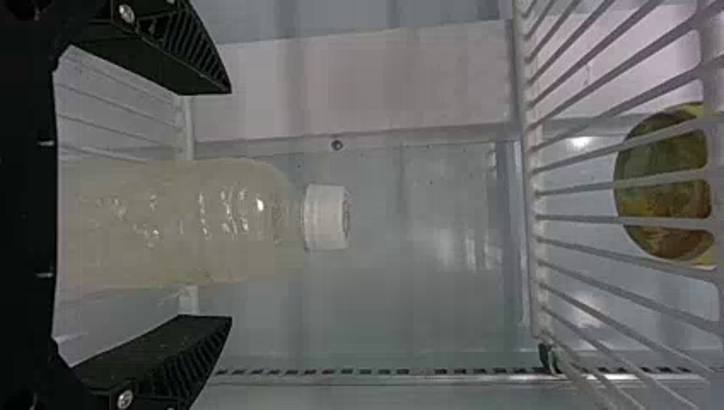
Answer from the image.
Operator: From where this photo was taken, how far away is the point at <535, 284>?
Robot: Approximately 27.7 centimeters.
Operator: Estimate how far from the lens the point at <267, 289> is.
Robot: 33.1 centimeters.
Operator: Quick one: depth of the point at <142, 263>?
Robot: Approximately 16.1 centimeters.
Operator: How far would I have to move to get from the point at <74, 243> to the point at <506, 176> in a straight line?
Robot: I get 29.3 centimeters.
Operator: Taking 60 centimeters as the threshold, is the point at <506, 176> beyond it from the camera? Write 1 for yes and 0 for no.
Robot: 0
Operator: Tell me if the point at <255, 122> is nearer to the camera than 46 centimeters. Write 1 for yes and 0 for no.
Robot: 1
